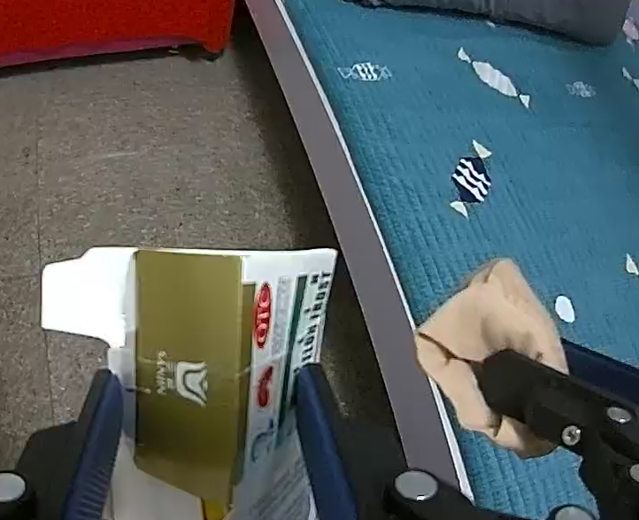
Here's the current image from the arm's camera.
Is pixel (199,419) or pixel (509,99) the nearer one? -> pixel (199,419)
Is pixel (44,206) or pixel (333,179) the nearer one? -> pixel (333,179)
Is pixel (394,167) or pixel (80,174) the nearer one? -> pixel (394,167)
Need depth of pixel (521,178) from the camera. Answer in cm. -> 87.0
Estimate the true distance between pixel (333,179) and pixel (80,174). Answer in cm. -> 61.4
how far is it pixel (44,206) to pixel (509,99)
Answer in cm. -> 99.0
Estimate the distance that separates pixel (199,419) and pixel (394,167). Answer in cm. -> 73.5
